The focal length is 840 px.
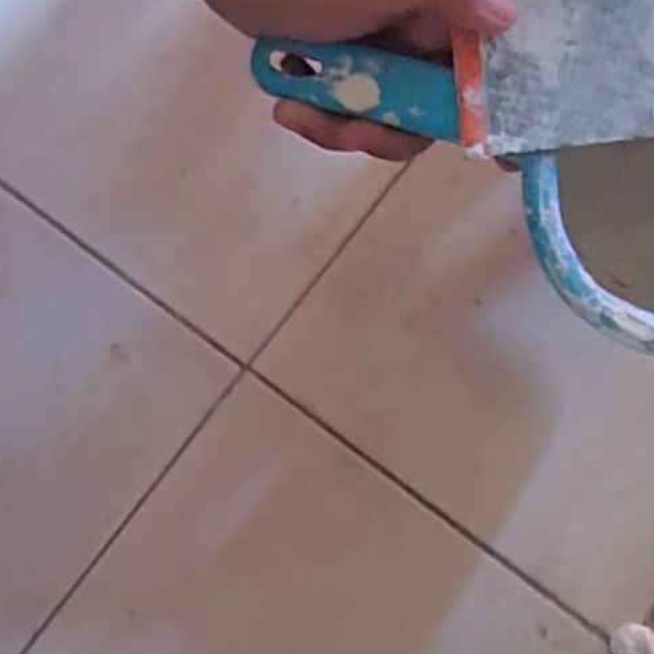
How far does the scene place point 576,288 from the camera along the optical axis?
0.330 meters

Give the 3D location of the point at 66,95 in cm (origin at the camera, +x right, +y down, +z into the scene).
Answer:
(-17.2, -15.4, 58.0)

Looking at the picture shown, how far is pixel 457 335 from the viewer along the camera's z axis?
522 mm

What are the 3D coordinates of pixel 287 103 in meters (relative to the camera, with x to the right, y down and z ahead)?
(-0.015, -0.089, 0.339)

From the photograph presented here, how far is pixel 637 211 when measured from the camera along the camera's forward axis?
44.2 cm

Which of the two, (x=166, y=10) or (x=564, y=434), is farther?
(x=166, y=10)

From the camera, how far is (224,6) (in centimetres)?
34.4

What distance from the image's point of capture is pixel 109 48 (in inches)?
22.90

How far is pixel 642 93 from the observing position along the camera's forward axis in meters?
0.318

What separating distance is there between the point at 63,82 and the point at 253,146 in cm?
13.9

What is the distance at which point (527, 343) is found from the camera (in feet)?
1.695

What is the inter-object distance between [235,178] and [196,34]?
0.351ft

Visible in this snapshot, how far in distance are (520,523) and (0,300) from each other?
0.355 metres

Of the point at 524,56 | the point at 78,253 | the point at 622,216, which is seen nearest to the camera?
the point at 524,56

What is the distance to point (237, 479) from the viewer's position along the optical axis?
0.516 metres

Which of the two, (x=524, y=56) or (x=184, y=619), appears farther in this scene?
(x=184, y=619)

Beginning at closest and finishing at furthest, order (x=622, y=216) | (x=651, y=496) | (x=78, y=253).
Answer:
(x=622, y=216), (x=651, y=496), (x=78, y=253)

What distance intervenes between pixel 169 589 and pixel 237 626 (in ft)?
0.153

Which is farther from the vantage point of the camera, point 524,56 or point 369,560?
point 369,560

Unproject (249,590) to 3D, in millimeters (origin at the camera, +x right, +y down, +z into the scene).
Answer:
(-45, 156, 499)

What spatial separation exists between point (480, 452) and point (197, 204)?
24.0cm

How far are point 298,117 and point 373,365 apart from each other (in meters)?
0.216

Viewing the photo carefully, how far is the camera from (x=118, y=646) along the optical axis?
49.9cm
